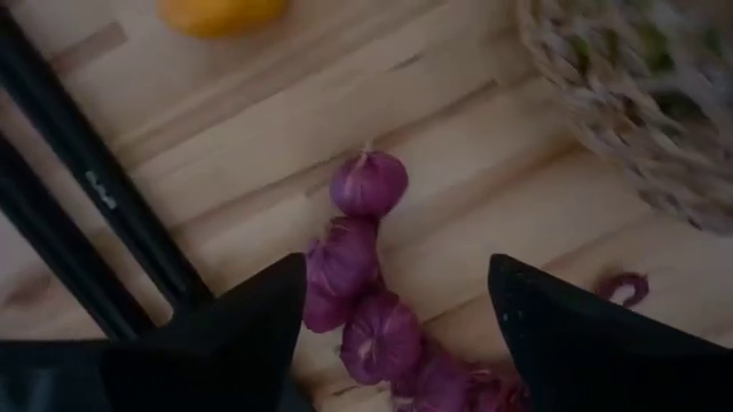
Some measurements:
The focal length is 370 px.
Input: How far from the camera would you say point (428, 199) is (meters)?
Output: Approx. 0.267 meters.
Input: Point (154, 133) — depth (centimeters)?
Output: Approx. 24.4 centimeters.
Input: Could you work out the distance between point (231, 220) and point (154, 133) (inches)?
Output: Approx. 3.0 inches.
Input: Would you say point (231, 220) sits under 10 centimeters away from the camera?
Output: Nope.
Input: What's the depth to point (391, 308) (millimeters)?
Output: Approx. 216 millimeters.
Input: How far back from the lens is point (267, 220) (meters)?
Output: Approx. 0.263 meters.
